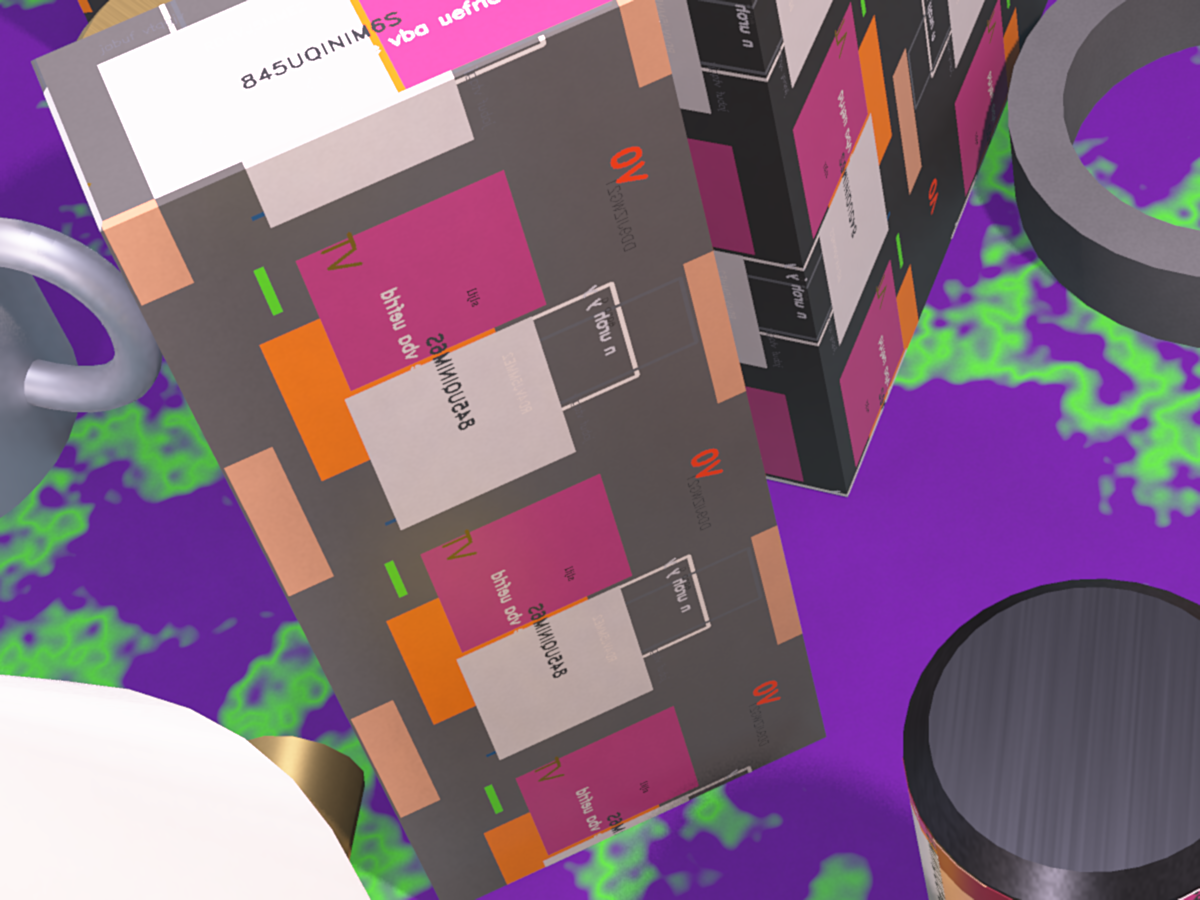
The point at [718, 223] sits 515 mm from the camera.
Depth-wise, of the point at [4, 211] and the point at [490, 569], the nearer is the point at [490, 569].
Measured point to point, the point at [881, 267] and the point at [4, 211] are 226 mm apart.
